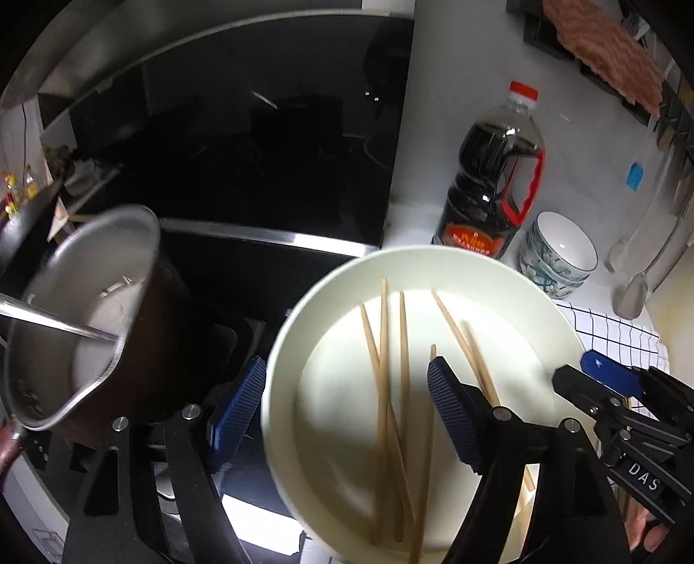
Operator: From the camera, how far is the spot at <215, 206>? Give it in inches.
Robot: Somewhere near 13.8in.
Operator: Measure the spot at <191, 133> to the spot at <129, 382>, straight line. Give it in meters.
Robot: Just about 0.313m.
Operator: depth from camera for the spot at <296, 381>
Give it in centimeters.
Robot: The spot at <296, 381> sits about 21.0cm away.
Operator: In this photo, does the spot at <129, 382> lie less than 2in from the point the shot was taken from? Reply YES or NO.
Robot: NO
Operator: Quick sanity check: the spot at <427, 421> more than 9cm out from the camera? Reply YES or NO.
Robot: YES
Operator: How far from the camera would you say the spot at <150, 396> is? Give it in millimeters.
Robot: Roughly 117mm.
